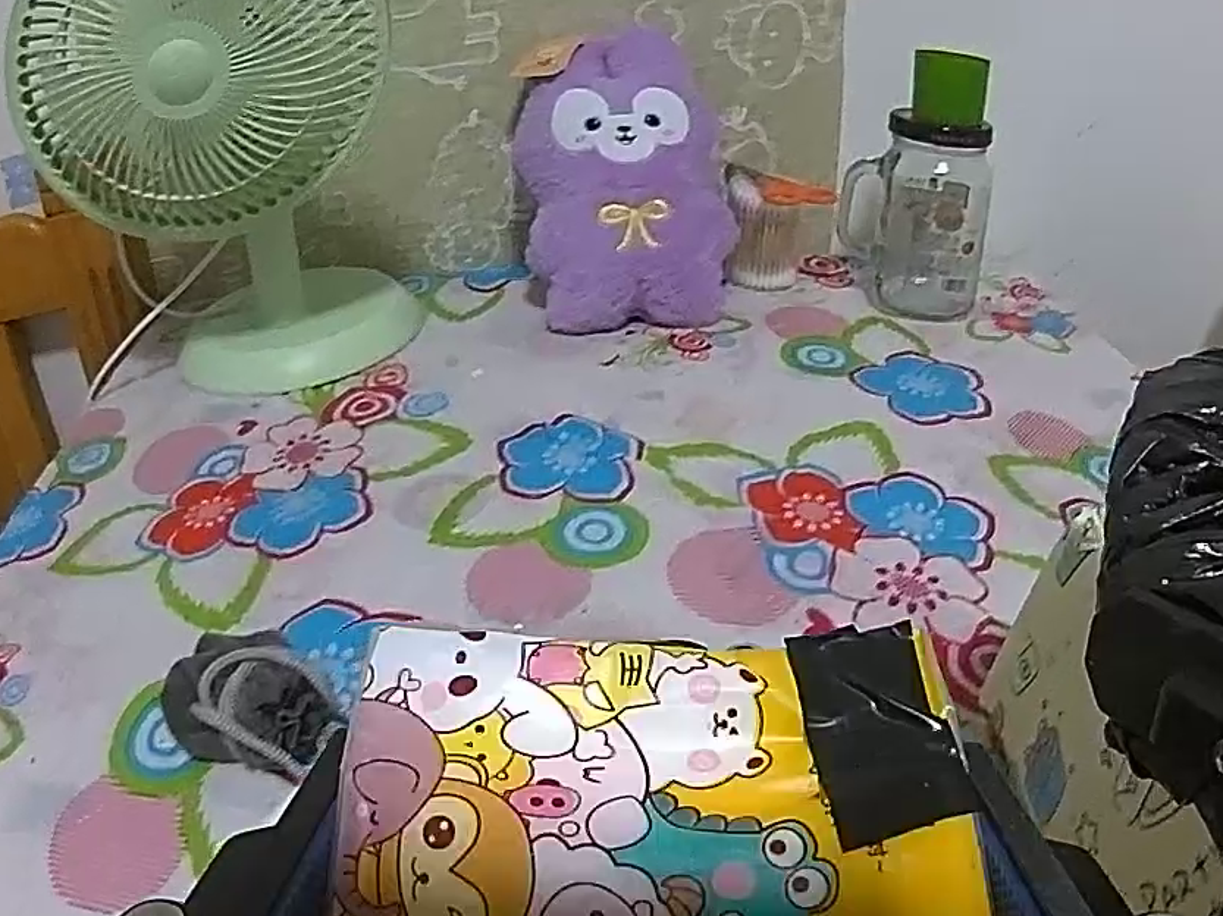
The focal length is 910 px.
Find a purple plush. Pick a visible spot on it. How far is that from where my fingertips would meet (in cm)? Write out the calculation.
Where the fingertips would meet: at (650, 743), depth ≈ 13.1 cm
Purple plush: at (627, 188), depth ≈ 55.0 cm
Forward = object depth − fingertip depth = 55.0 − 13.1 = 41.9 cm
Right of the fingertips ≈ -1.5 cm
Down from the fingertips ≈ -23.8 cm
Straight-line distance = √(forward² + right² + down²) = √(41.9² + (-1.5)² + (-23.8)²) = 48.2 cm
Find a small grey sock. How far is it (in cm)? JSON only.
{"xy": [253, 709], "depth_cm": 27.4}
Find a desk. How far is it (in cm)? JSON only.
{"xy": [495, 511], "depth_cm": 42.0}
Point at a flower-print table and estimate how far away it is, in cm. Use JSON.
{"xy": [643, 542], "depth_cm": 40.1}
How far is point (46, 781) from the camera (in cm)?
27.6
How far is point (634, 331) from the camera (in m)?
0.584
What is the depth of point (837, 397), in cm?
51.1
